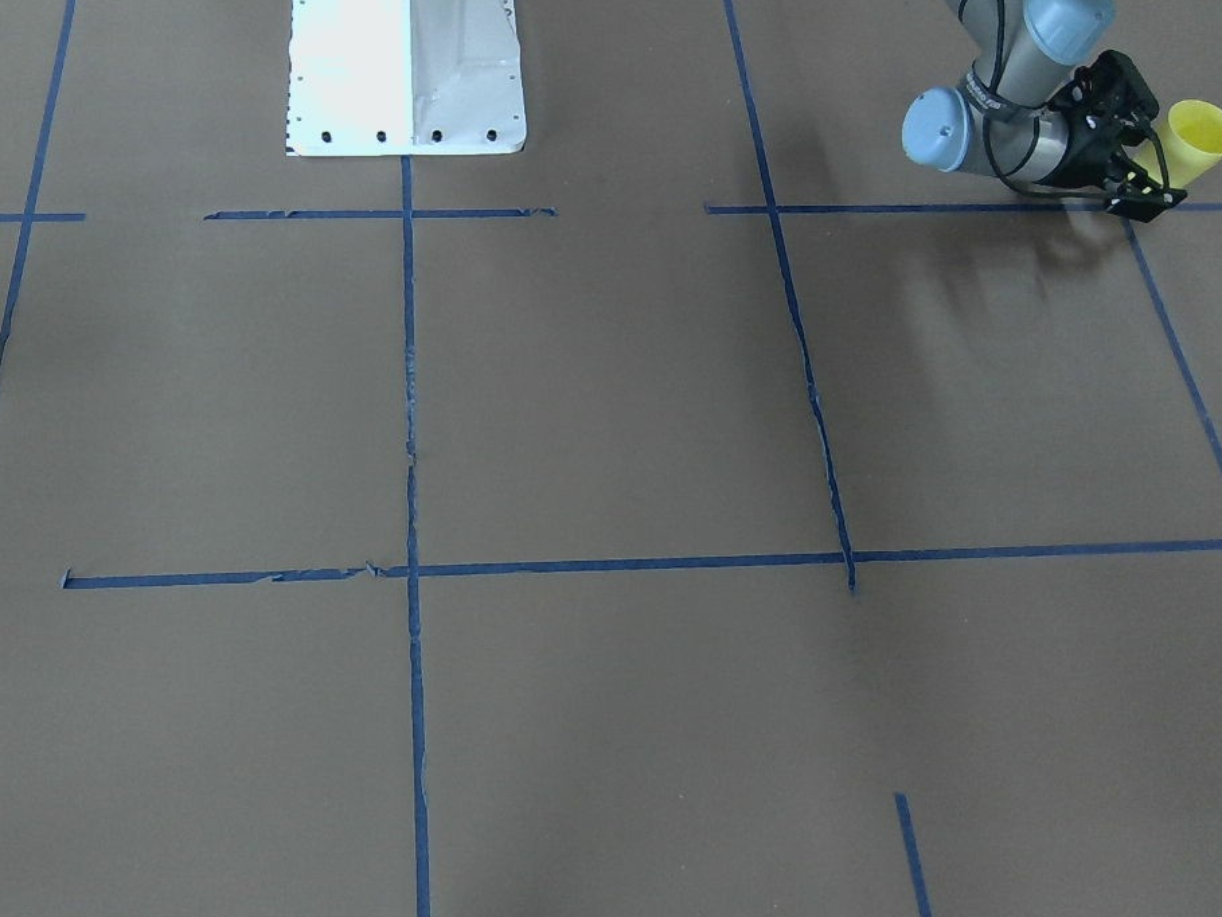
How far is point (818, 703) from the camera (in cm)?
80.8
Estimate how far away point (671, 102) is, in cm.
107.7
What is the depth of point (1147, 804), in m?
0.78
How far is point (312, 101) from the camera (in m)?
1.04
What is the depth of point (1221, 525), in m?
0.89
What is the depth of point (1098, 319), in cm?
98.2
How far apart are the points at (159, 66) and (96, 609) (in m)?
0.64
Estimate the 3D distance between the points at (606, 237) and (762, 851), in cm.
61.8
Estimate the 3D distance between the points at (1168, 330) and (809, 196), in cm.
39.5
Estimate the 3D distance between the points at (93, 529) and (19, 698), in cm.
15.5
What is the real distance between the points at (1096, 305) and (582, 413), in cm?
57.4
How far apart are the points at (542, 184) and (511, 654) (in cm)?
51.7
